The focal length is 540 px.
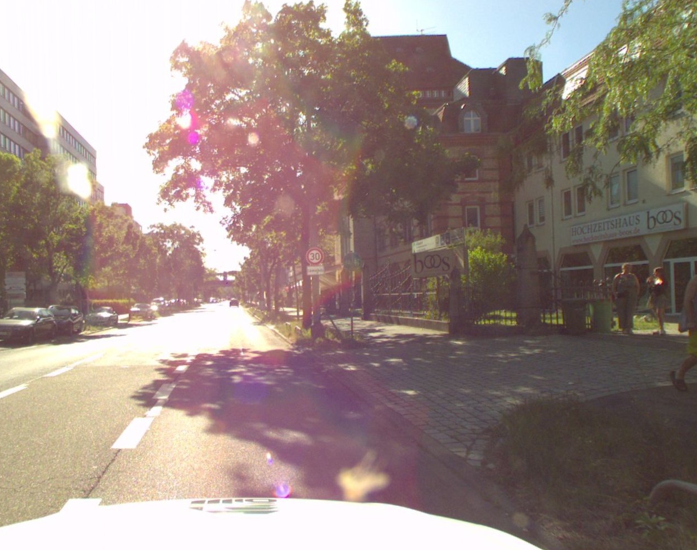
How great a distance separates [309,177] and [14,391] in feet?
37.4

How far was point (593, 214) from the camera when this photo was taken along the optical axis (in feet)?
98.3

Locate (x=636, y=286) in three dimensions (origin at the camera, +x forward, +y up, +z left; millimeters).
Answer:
(14972, -311, -6648)

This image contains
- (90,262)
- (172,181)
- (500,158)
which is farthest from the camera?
(90,262)

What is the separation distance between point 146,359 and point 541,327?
10.5 metres

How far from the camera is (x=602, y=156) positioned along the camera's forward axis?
95.7 ft

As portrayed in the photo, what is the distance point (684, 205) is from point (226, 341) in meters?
18.5

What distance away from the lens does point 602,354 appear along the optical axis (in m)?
11.3

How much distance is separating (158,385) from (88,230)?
24140 mm

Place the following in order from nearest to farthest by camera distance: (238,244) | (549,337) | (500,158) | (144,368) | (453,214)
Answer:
(500,158) → (144,368) → (549,337) → (453,214) → (238,244)

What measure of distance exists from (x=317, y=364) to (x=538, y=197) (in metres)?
25.7

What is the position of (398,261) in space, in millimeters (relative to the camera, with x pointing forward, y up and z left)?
(43890, 990, -3333)

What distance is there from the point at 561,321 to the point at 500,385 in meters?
9.09

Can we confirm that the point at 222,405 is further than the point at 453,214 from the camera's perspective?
No

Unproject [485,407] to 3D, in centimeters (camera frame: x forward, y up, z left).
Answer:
(732, -167, -161)

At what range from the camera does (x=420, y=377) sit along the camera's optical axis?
9.76 meters

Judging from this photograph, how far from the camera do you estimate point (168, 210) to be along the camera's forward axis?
23150mm

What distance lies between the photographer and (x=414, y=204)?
1680 cm

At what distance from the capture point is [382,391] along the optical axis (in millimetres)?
8729

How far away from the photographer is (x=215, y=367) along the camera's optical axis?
11.7 metres

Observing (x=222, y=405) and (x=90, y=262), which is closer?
(x=222, y=405)

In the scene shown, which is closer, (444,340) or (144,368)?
(144,368)

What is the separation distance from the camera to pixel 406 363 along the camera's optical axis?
1138 centimetres
